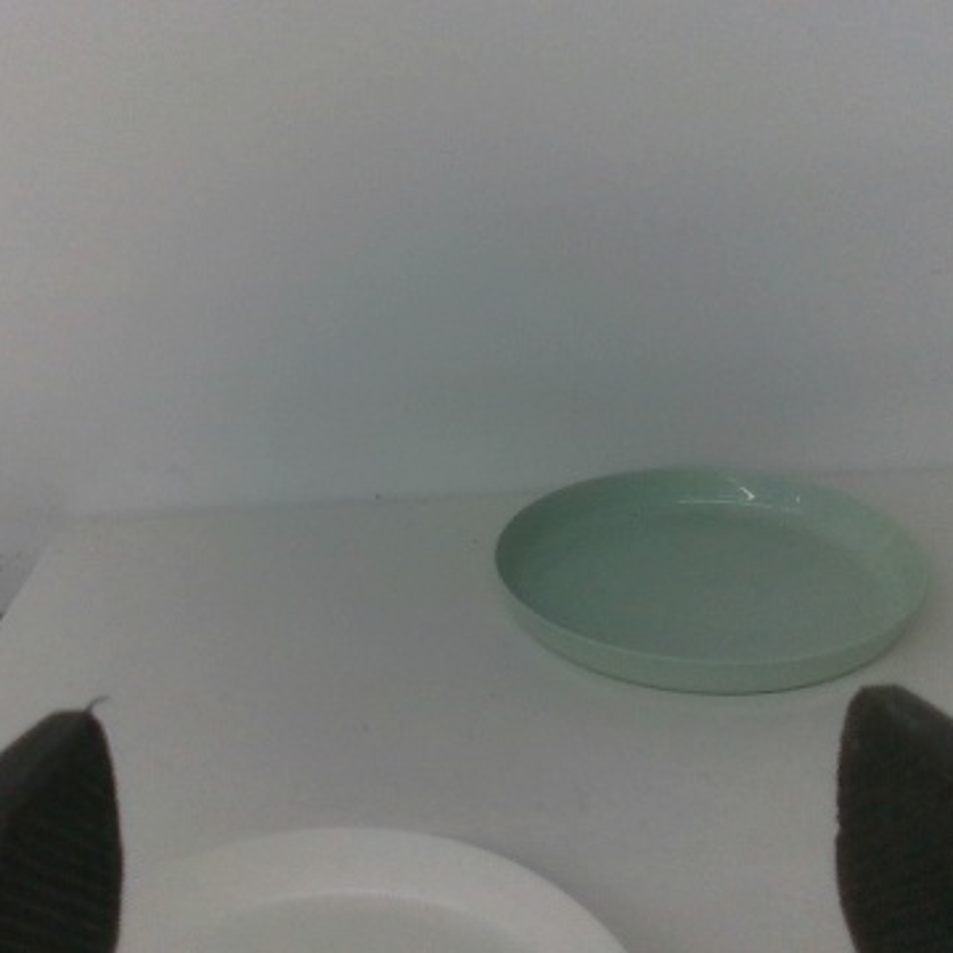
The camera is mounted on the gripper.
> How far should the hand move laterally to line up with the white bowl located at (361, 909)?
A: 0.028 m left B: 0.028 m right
A
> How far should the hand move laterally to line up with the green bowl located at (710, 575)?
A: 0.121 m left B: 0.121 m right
B
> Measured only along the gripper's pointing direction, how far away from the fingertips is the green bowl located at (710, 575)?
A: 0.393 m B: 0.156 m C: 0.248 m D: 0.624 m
A
